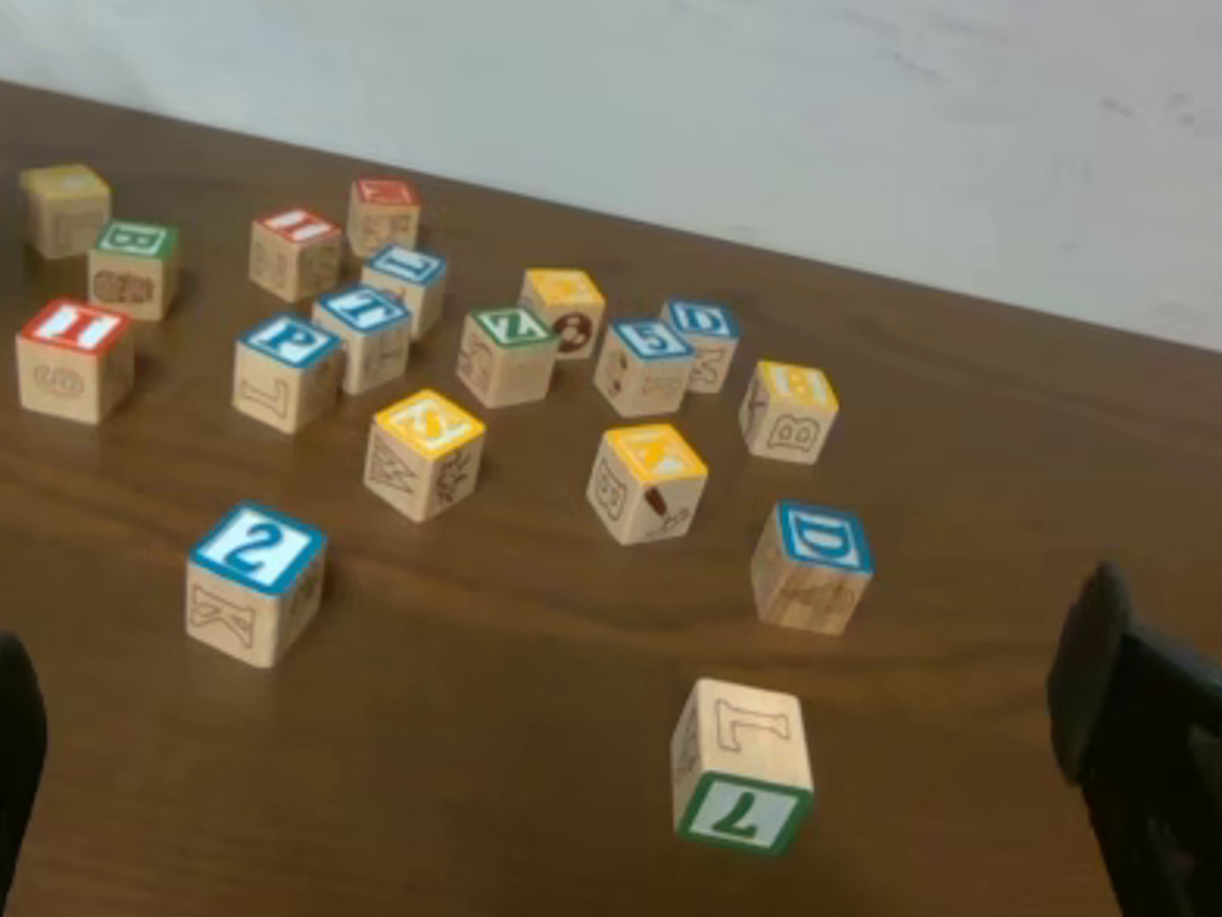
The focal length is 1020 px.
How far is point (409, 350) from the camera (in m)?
0.449
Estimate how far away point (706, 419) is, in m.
0.450
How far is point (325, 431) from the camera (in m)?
0.388
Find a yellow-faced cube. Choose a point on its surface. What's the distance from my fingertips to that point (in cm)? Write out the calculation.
Where the fingertips would meet: pixel (533, 722), depth ≈ 9.5 cm
Yellow-faced cube: pixel (646, 491), depth ≈ 35.6 cm
Ahead = object depth − fingertip depth = 35.6 − 9.5 = 26.1 cm
Right of the fingertips ≈ 3.9 cm
Down from the fingertips ≈ 1.4 cm
Distance = √(ahead² + right² + down²) = √(26.1² + 3.9² + 1.4²) = 26.4 cm
